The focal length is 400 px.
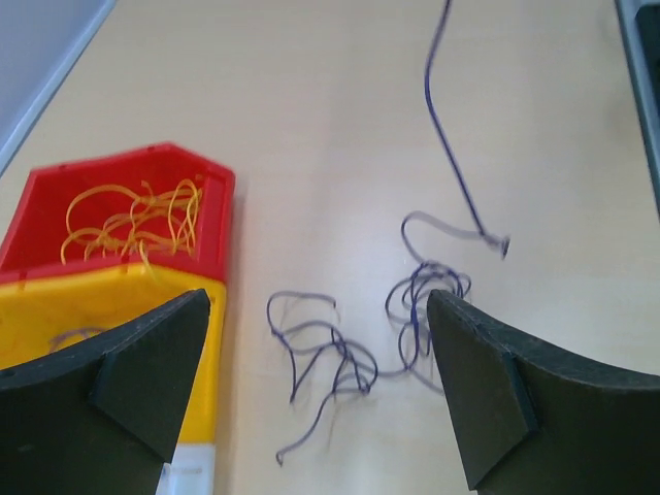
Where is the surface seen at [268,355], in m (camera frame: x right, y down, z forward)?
(-0.052, 0.083, 0.327)

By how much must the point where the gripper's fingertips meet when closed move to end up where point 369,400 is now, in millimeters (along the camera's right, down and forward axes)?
(33, 93, 148)

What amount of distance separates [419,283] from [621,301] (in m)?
0.148

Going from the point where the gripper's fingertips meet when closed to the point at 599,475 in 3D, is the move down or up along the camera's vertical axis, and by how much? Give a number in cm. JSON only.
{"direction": "down", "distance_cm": 1.7}

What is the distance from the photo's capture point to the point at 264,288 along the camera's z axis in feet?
1.166

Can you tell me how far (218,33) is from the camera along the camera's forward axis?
21.81 inches

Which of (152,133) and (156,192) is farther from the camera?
(152,133)

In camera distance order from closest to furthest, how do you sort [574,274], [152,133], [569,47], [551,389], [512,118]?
[551,389]
[574,274]
[512,118]
[569,47]
[152,133]

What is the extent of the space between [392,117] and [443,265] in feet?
0.586

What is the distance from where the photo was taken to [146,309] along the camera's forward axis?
34.1 centimetres

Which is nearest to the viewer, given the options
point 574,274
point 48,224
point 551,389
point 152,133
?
point 551,389

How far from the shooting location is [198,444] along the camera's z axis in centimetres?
26.6

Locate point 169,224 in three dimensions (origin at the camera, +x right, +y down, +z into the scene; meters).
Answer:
(-0.155, -0.027, 0.381)

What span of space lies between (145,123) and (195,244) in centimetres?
24.9

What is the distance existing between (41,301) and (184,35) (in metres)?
0.430

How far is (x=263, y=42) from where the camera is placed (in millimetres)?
525

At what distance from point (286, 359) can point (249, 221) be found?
0.142 metres

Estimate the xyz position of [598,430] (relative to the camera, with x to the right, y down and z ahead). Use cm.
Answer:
(3.7, 2.5, 5.6)

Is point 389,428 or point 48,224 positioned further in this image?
point 48,224

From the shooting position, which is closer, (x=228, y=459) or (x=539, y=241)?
(x=228, y=459)

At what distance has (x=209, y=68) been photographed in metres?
0.519

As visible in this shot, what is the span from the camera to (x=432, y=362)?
0.989ft

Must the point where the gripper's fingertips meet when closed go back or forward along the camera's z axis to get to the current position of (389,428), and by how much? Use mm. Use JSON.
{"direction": "forward", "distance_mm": 137}

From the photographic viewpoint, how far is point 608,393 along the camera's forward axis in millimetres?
54

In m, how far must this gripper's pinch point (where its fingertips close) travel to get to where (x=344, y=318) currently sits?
0.185

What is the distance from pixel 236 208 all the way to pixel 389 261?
0.163 meters

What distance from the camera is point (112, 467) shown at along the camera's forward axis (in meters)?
0.087
